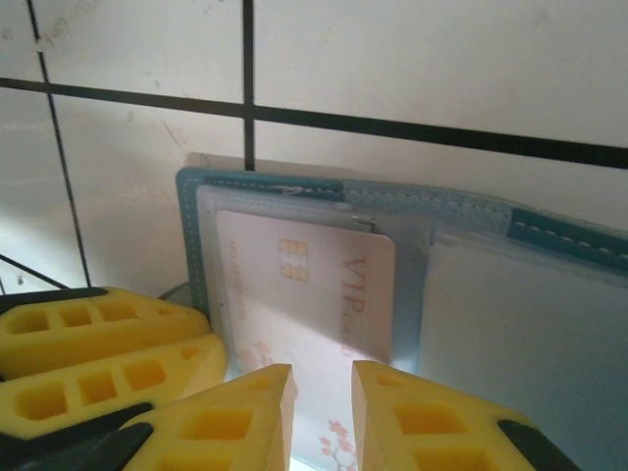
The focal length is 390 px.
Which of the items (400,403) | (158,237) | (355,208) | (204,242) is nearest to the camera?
(400,403)

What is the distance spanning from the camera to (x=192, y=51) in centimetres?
11.3

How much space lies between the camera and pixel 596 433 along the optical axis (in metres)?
0.088

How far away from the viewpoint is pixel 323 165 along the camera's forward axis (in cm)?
10.4

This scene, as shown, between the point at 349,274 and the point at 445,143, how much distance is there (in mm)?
38

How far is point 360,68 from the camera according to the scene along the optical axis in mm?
91

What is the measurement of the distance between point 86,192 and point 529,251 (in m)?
0.166

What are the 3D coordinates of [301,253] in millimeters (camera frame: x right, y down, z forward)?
(-3, 4, 102)

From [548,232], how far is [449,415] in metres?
0.044

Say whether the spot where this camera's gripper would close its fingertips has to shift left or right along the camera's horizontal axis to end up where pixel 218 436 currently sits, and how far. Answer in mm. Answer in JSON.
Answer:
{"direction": "left", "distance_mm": 20}

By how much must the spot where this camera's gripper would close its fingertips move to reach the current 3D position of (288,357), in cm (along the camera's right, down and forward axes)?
(-1.0, 0.2, 2.5)

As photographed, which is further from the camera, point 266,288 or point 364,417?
point 266,288

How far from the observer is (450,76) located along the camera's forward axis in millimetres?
82

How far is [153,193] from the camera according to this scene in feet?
0.467

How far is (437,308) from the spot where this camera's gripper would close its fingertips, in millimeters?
35

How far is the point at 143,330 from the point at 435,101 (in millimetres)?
108

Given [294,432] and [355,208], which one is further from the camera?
[294,432]

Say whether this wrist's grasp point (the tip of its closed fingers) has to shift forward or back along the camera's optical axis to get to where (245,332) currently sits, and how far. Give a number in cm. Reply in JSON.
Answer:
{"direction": "forward", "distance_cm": 3.1}

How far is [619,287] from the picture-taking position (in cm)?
8.0

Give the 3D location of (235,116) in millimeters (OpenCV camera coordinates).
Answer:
(-23, -36, 113)

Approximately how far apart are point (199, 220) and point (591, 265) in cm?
10.2

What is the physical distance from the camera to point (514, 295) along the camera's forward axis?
9.0 cm

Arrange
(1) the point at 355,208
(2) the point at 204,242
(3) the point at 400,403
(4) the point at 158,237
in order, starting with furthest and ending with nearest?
(4) the point at 158,237 > (2) the point at 204,242 > (1) the point at 355,208 > (3) the point at 400,403

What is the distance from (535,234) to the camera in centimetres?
8.3

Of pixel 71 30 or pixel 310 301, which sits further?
pixel 71 30

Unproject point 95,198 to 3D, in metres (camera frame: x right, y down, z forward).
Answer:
(-0.092, -0.017, 0.162)

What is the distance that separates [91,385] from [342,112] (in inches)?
3.77
